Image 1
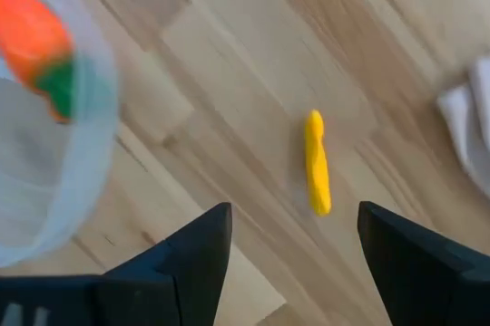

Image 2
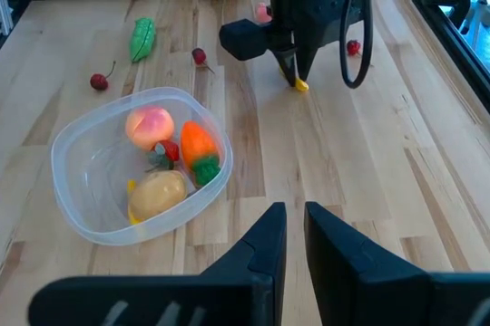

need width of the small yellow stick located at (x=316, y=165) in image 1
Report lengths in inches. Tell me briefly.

About 0.6 in, judging by the image.

